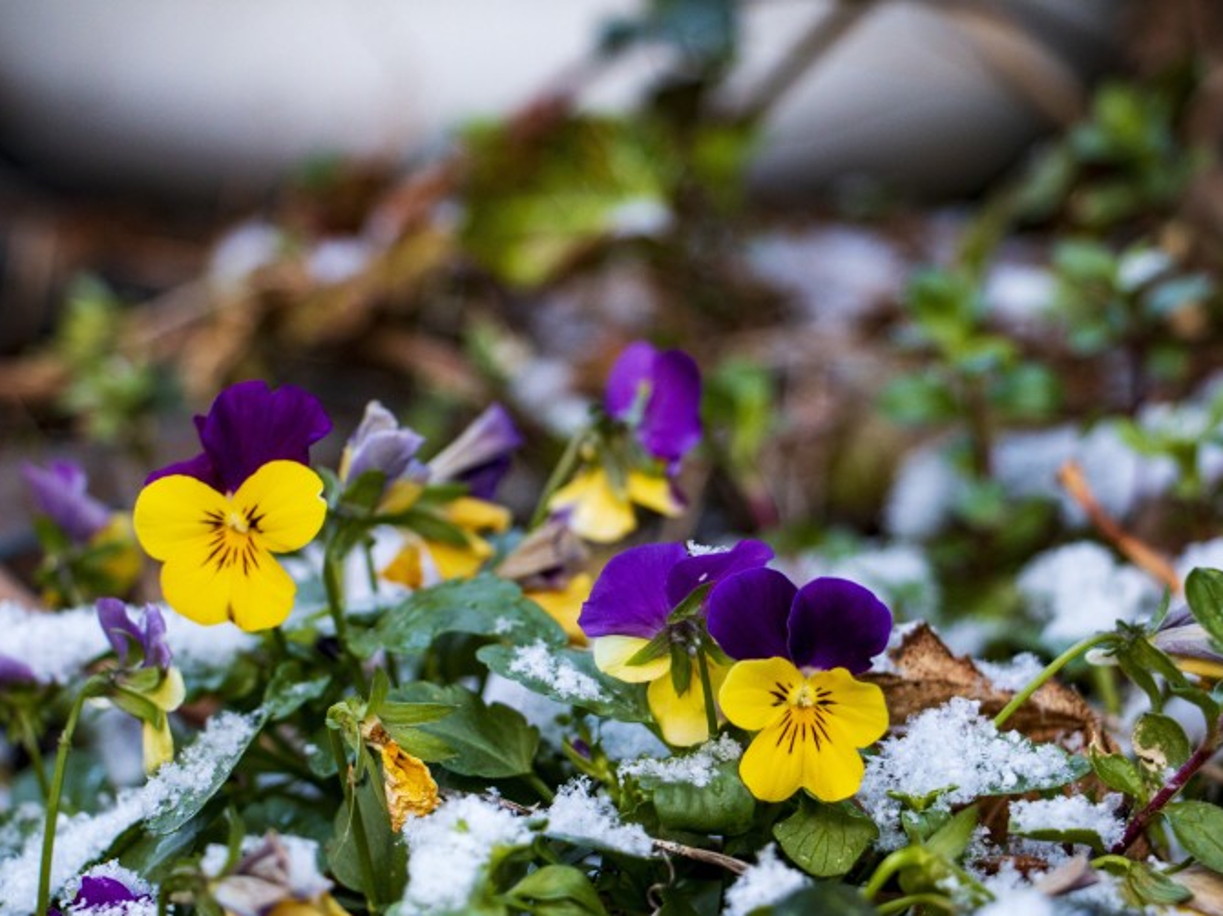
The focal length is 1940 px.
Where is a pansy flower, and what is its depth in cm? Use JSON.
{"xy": [238, 508], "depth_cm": 30.6}
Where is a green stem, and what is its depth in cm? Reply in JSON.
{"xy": [55, 812], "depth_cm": 30.4}
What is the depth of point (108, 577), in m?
0.381
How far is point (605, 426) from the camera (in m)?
0.363
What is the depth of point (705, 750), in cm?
30.7
